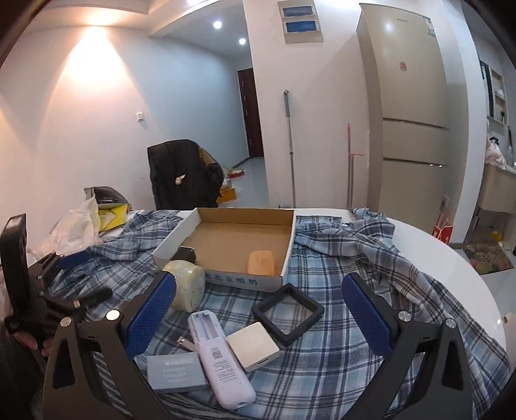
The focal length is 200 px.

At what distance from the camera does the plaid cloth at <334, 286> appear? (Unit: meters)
around 0.275 m

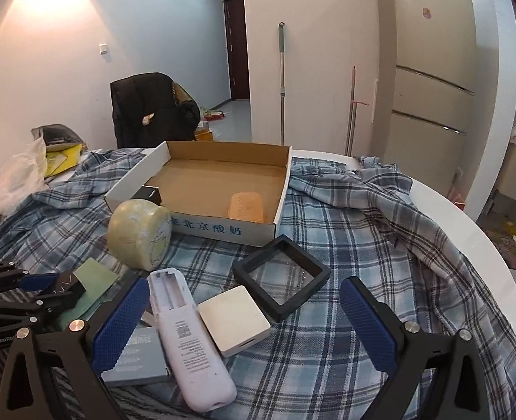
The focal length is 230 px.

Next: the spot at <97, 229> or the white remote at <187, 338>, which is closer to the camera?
the white remote at <187, 338>

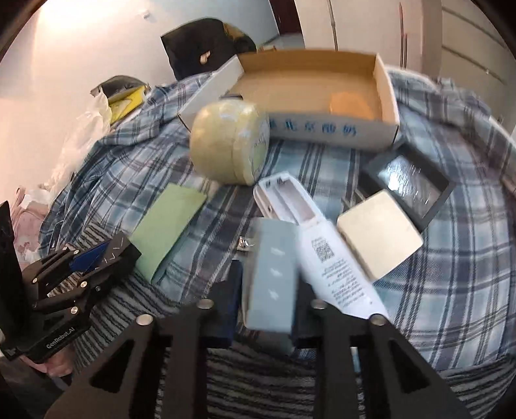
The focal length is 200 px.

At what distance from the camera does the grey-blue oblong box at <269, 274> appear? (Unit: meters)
around 0.087 m

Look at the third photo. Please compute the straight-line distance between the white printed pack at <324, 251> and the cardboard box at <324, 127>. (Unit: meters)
around 0.113 m

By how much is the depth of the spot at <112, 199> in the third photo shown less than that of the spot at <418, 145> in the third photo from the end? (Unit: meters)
0.609 m

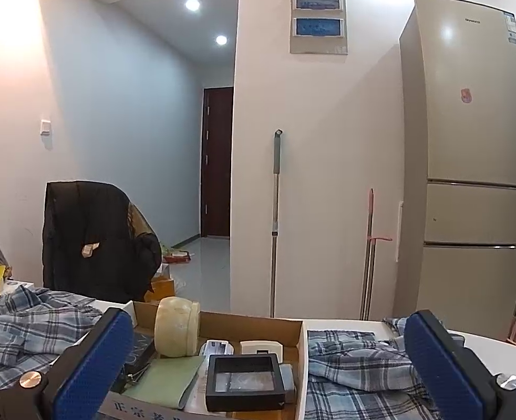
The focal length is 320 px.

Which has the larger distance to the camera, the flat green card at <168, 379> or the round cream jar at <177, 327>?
the round cream jar

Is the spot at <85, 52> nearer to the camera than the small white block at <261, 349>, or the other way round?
the small white block at <261, 349>

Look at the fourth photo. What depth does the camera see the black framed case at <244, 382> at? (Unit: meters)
around 0.288 m

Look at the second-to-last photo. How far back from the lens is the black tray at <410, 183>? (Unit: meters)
around 0.138 m

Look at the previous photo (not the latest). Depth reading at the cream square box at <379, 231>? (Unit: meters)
around 0.110 m

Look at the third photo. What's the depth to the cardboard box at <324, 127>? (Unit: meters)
around 0.165 m

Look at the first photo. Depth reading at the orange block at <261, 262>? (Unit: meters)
around 0.316 m

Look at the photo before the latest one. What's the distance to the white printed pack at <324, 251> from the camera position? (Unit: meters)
around 0.114 m

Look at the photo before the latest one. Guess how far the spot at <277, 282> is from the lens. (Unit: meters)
around 0.084 m

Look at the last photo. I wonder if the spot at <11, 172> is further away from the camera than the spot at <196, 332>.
yep

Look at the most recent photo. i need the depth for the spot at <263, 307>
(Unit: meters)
around 1.819 m

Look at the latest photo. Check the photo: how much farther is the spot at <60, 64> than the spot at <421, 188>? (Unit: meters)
around 0.578 m

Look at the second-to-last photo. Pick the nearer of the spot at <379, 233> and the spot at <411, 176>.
the spot at <379, 233>

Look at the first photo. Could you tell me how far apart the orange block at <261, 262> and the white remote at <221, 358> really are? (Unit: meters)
around 0.170 m

